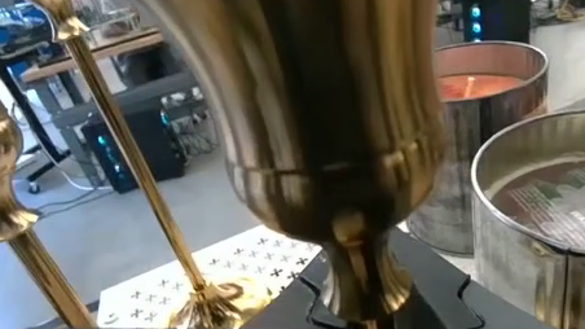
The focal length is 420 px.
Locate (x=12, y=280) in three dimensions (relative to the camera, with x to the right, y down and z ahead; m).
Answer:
(-1.447, 0.603, 2.268)

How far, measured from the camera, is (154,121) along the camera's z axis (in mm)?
2657

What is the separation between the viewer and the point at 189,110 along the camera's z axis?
3064 mm

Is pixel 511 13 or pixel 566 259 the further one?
pixel 511 13

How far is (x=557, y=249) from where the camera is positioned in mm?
89

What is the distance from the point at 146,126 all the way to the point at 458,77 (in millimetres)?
2647

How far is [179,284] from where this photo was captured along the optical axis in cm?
25.4

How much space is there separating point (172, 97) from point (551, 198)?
2922 millimetres

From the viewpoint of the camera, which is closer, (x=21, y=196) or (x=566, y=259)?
(x=566, y=259)

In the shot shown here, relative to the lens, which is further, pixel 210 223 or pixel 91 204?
pixel 91 204

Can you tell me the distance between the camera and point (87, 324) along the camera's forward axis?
0.119 m

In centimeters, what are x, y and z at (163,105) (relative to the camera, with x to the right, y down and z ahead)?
(-79.7, -36.6, 270.7)

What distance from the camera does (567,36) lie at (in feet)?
10.410

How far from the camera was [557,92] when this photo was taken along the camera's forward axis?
8.118 ft

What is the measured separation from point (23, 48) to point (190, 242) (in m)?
1.954

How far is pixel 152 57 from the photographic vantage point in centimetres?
302.7

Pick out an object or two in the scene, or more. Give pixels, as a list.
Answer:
- brass stem (351, 285)

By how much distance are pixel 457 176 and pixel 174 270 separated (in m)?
0.180
